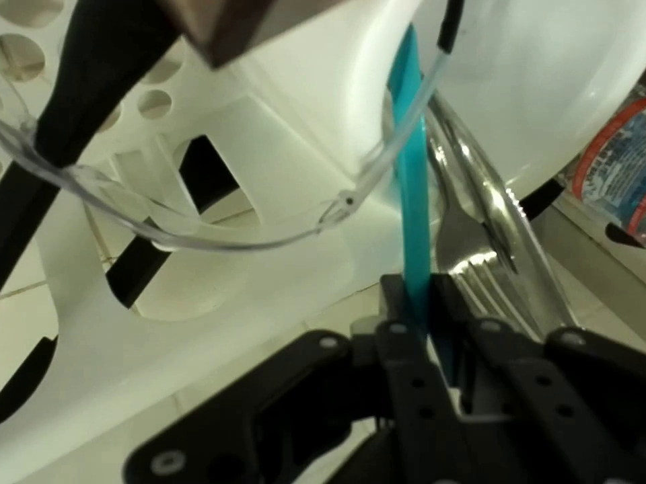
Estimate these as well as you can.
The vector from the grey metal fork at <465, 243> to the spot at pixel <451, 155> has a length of 3 centimeters.
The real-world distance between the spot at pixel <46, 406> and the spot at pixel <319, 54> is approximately 14 centimeters.
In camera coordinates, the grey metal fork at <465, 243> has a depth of 18 centimeters.
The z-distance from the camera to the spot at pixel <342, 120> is 14 centimeters.
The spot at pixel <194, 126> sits 22 centimeters from the camera.
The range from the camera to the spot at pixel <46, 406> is 16 centimeters.
